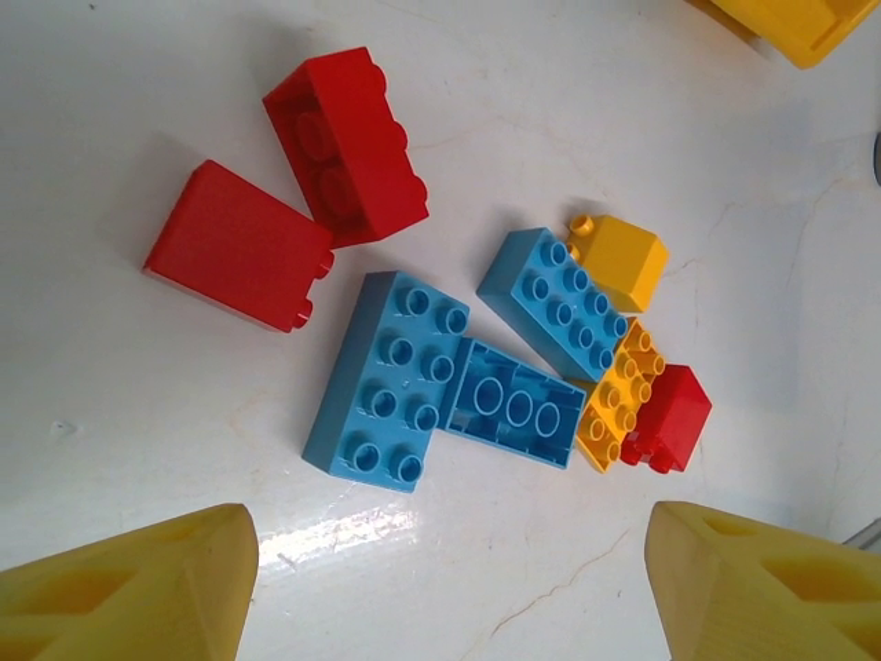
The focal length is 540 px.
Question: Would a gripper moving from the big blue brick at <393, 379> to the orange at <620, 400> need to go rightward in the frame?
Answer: yes

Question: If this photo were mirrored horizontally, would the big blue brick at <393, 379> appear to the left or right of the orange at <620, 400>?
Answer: right

